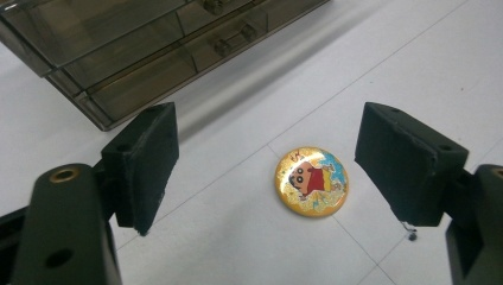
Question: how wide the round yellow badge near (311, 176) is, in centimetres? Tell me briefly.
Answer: The round yellow badge near (311, 176) is approximately 4 cm in width.

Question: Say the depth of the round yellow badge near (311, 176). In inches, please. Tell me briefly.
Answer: The distance from the camera to the round yellow badge near (311, 176) is 6 in.

